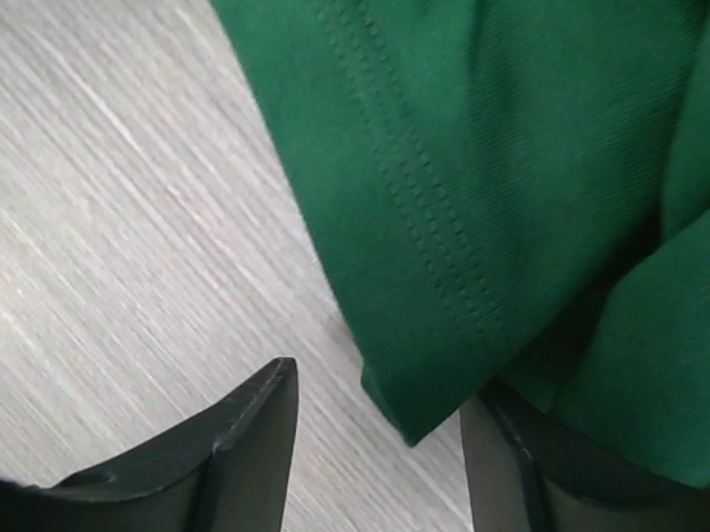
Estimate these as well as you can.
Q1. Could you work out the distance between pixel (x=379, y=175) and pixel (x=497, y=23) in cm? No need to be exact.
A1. approximately 3 centimetres

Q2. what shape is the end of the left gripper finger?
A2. tapered, wedge-like tip

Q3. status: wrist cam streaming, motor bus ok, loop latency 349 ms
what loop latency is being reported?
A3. Loop latency is 349 ms.

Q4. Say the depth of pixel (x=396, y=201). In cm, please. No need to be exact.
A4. approximately 11 centimetres

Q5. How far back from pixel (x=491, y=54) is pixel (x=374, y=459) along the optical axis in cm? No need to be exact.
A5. approximately 8 centimetres

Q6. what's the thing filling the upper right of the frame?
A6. It's a piece of green fabric with a double-stitched hem, probably a garment.

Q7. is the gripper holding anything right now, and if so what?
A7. no firm grip, jaws open around a fabric corner

